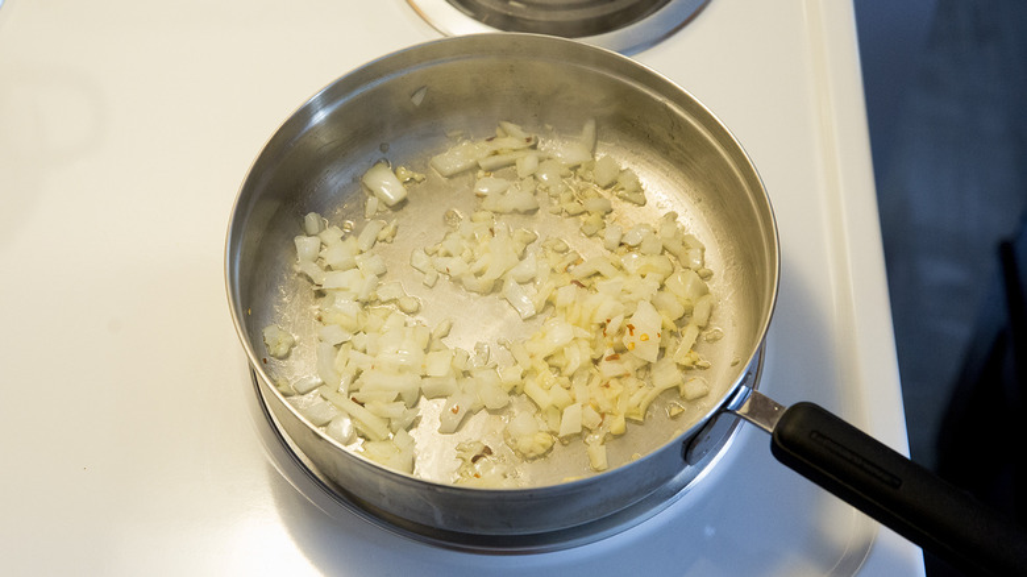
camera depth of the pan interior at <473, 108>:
642 millimetres
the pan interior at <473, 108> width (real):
245 millimetres
